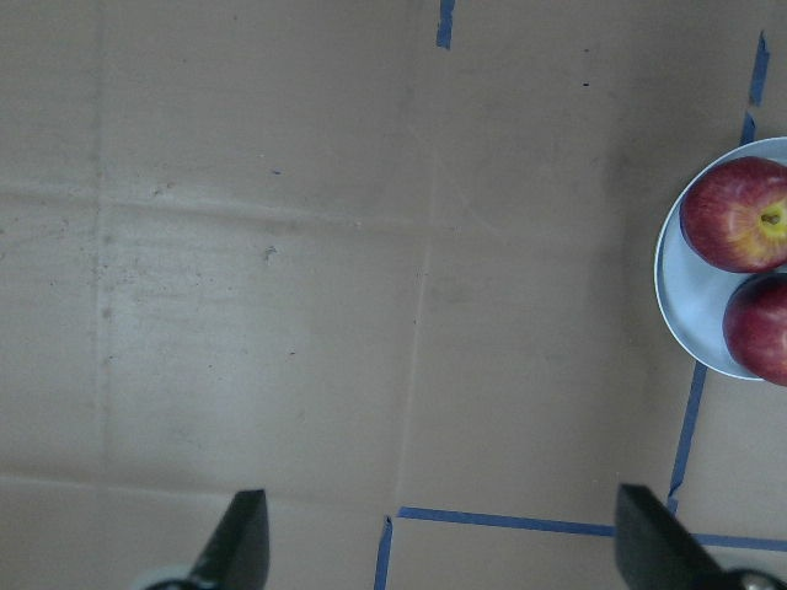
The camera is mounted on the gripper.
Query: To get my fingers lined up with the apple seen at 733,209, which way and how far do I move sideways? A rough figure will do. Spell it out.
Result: Right: twenty-one centimetres
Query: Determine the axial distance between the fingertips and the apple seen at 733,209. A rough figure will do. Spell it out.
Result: Twenty-three centimetres
